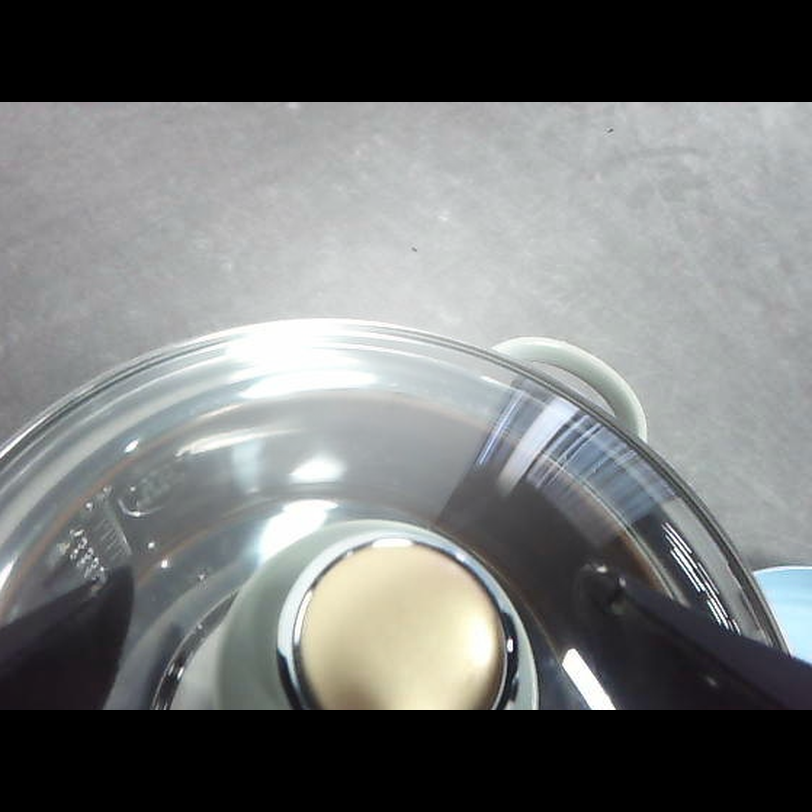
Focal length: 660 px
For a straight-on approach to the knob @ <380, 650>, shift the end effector 0.004 m right and 0.006 m down.
